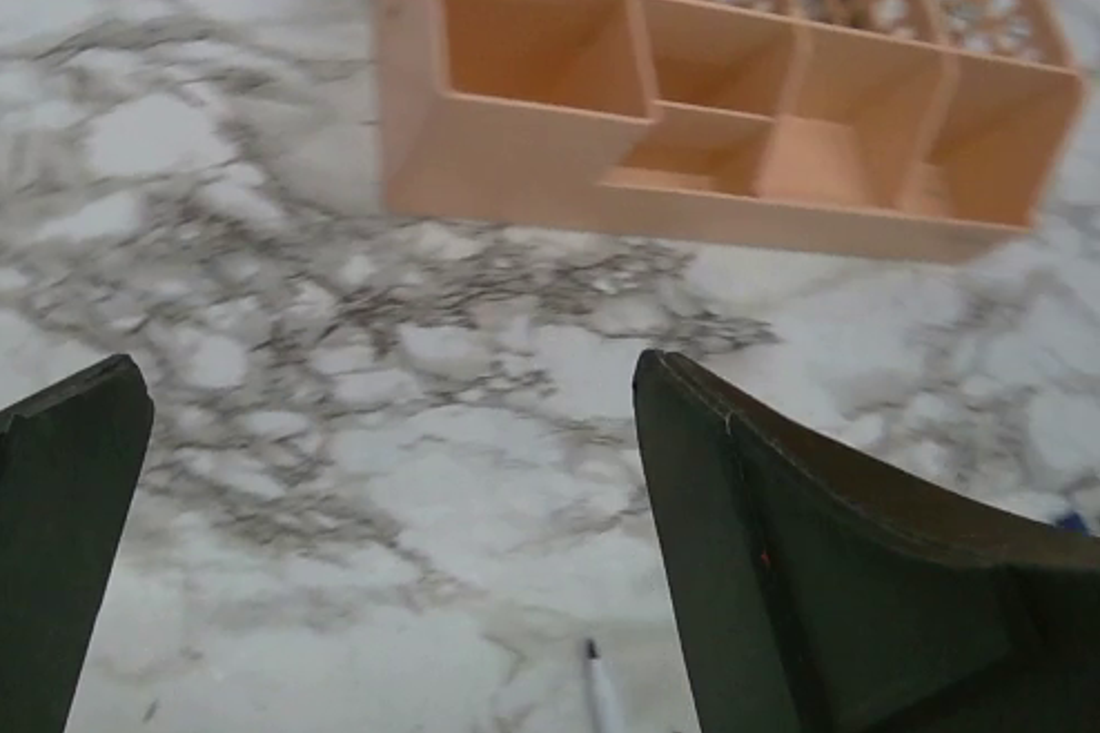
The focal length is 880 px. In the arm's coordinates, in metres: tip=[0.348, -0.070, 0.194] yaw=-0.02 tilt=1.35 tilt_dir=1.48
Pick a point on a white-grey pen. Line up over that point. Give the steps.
White-grey pen: at (597, 680)
Where the gripper would land: (262, 543)
Error right in the image ≈ 0.125 m
Error up in the image ≈ -0.044 m
Image right, in the arm's axes = (cos(yaw), sin(yaw)) = (cos(-0.02), sin(-0.02)) = (1.000, -0.020)
Image up, in the arm's axes = (-sin(yaw), cos(yaw)) = (0.020, 1.000)
Move = error right × image right + error up × image up = 0.125 × (1.000, -0.020) + (-0.044) × (0.020, 1.000) = (0.124, -0.046) m
New position = tip + move = (0.348, -0.070) + (0.124, -0.046) = (0.472, -0.116) m
Distance to move = √(0.124² + (-0.046)²) = 0.132 m
Lined up to begin with (within 0.02 m)? 0.132 ≥ 0.02, so no
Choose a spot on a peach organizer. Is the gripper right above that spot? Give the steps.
Peach organizer: at (762, 23)
Where the gripper would land: (262, 543)
Error right in the image ≈ 0.181 m
Error up in the image ≈ 0.202 m
Image right, in the arm's axes = (cos(yaw), sin(yaw)) = (cos(-0.02), sin(-0.02)) = (1.000, -0.020)
Image up, in the arm's axes = (-sin(yaw), cos(yaw)) = (0.020, 1.000)
Move = error right × image right + error up × image up = 0.181 × (1.000, -0.020) + 0.202 × (0.020, 1.000) = (0.185, 0.198) m
New position = tip + move = (0.348, -0.070) + (0.185, 0.198) = (0.533, 0.128) m
Distance to move = √(0.185² + 0.198²) = 0.271 m
Lined up (within 0.02 m)? 0.271 ≥ 0.02, so no
